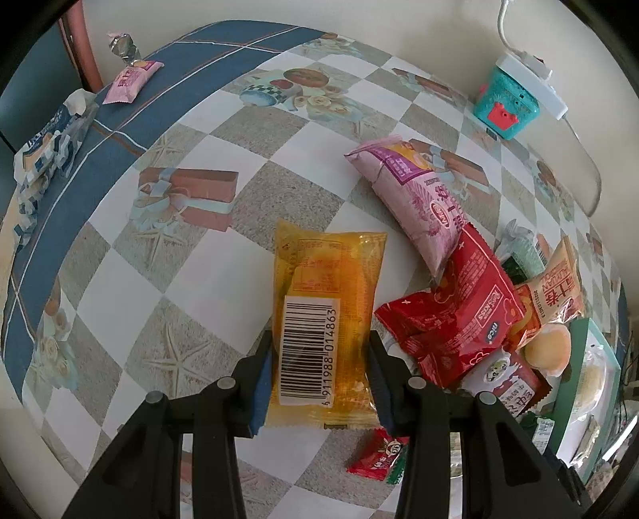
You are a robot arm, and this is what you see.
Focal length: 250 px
### depth of pixel (386, 108)
[centimeters] Round it.
21 cm

### What is the depth value of pixel (264, 313), in centimeters? Round it.
14 cm

### quick q: pixel (340, 425) farther from cam than pixel (403, 292)? (yes/no)
no

### Determine whether pixel (372, 238) or pixel (495, 397) is closer to the camera.
pixel (495, 397)

### So how far away from us is pixel (331, 235) in this picture, in centimeters? Round it.
12 cm

### How far from pixel (495, 397) is pixel (340, 425), in centimeters? Round it.
8 cm

